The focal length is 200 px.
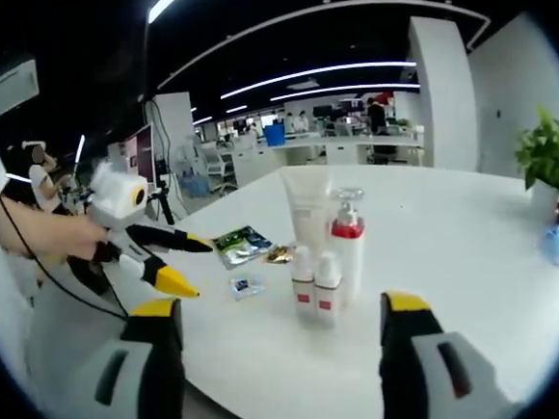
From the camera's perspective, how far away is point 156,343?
0.06m

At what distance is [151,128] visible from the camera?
0.56 meters

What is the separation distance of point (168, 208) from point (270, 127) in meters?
2.45

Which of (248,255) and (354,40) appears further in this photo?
(354,40)

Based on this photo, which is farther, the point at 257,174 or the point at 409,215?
the point at 257,174

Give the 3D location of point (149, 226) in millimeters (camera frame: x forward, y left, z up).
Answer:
(246, 185, -25)

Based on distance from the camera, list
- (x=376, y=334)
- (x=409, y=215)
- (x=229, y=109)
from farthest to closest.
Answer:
(x=229, y=109) → (x=409, y=215) → (x=376, y=334)

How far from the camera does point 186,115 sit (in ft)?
13.42

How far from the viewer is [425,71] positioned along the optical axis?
1.53 meters

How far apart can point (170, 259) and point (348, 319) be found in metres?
0.43

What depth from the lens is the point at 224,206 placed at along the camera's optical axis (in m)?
0.76

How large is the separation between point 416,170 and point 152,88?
500.2 cm

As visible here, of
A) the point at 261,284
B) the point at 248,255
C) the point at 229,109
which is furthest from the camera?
the point at 229,109

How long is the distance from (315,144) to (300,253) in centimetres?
253.7

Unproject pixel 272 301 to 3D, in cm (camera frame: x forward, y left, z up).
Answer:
(29.8, 1.2, -14.7)

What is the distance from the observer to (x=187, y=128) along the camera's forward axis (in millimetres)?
4168

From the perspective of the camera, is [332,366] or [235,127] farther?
[235,127]

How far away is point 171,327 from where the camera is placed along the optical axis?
0.07m

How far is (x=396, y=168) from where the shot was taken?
93.3cm

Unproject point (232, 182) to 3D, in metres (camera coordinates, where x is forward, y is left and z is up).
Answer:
(3.609, 0.854, 0.493)

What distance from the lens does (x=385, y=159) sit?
9.077ft

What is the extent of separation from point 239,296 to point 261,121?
214.46 inches

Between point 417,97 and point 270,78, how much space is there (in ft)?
12.45
